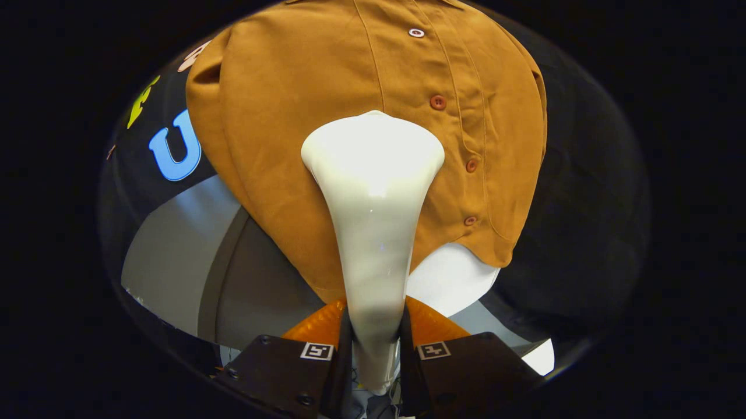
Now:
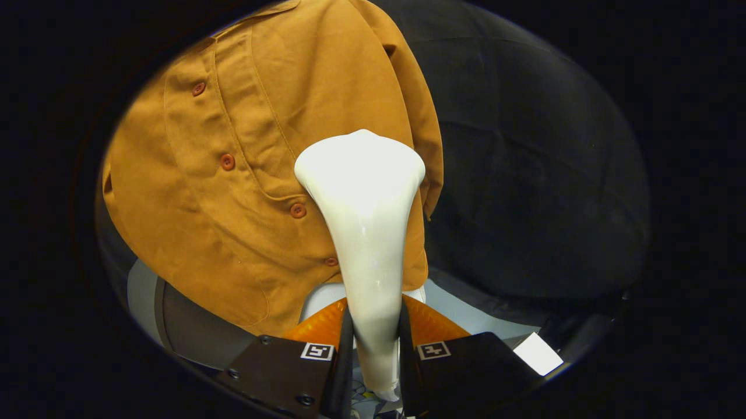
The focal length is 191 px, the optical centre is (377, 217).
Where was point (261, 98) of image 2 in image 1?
[470, 70]
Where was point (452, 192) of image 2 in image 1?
hidden
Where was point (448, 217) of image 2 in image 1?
hidden
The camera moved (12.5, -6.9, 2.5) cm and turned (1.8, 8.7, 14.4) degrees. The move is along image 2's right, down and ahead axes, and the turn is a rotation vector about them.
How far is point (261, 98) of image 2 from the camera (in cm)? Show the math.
In image 1: (470, 70)
Lens distortion: too large to triangulate
Estimated depth ~ 10.4 cm
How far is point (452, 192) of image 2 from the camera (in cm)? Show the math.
In image 1: hidden, so can't triangulate
Estimated depth ~ 65.8 cm
